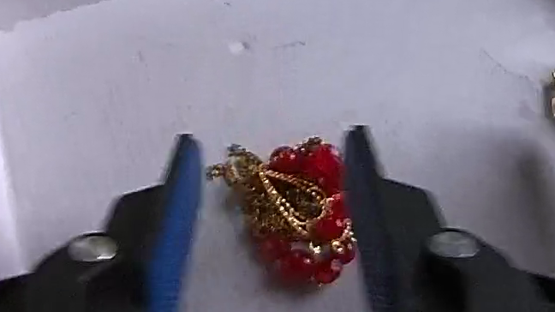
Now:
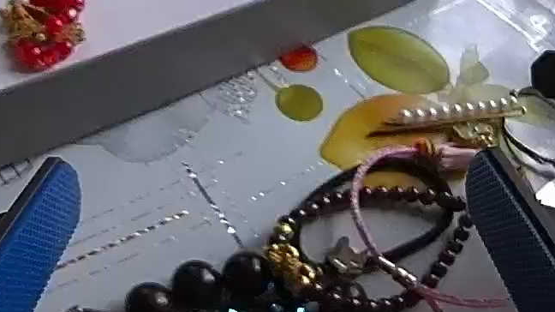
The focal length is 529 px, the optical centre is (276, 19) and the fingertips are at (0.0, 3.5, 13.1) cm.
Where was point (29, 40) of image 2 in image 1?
[281, 233]
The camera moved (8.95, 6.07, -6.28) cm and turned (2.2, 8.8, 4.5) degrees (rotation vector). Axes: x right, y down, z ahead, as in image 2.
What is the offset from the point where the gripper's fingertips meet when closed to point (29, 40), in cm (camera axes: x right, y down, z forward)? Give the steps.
In image 1: (281, 233)
Lens distortion: large, but it has little effect on this depth
Without the rotation = (281, 233) rotated by (-2.2, -8.8, -4.5) degrees = (217, 261)
Disparity in y = 261 - 40 = 221 px
Pixels from centre = 261 - 19 = 242 px
Depth = (focal length * move down - pixels from centre * move ahead) / disparity = (529 * 6.07 - 242 * (-6.28)) / 221 = (3211.03 - (-1519.76)) / 221 = 4730.79 / 221 = 21.4 cm
Right of the camera ~ -10.8 cm
Down from the camera ~ 1.0 cm
Offset = (right, down, depth) - fingertips = (-10.8, 1.0, 21.4) - (0.0, 3.5, 13.1) = (-10.8, -2.5, 8.3) cm
Is that point where the fingertips would close? no
